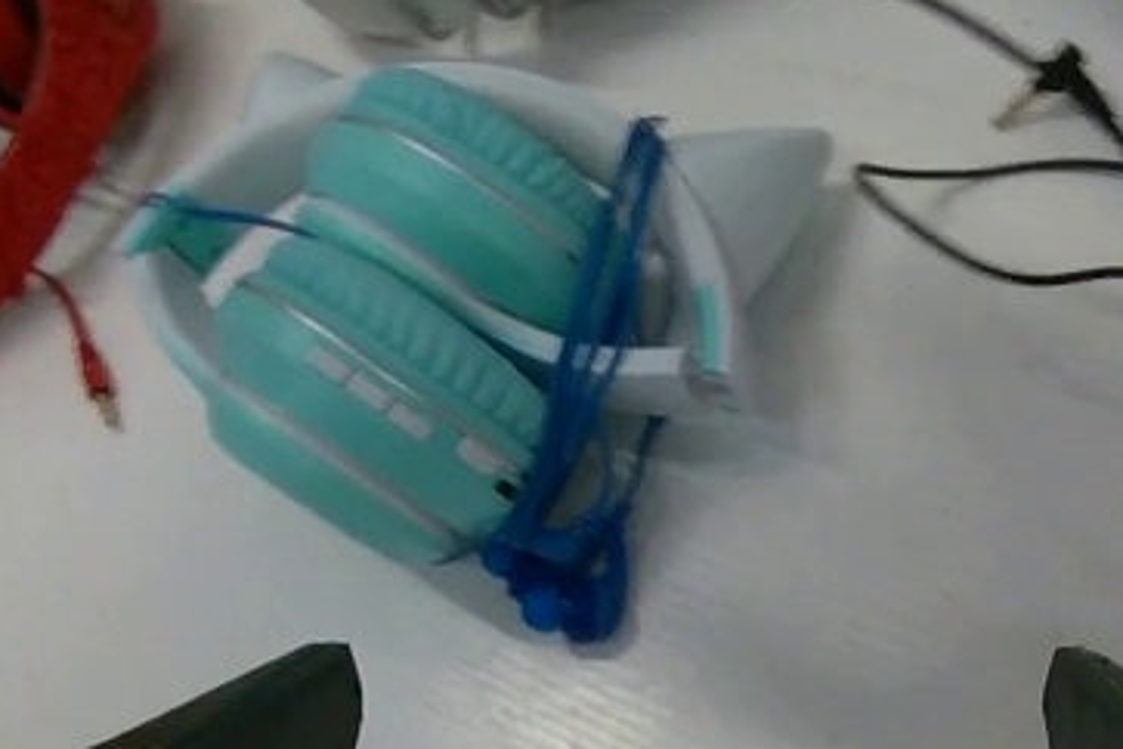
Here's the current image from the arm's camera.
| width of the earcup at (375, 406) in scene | 2.0 in |
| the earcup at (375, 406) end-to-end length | 3.1 in |
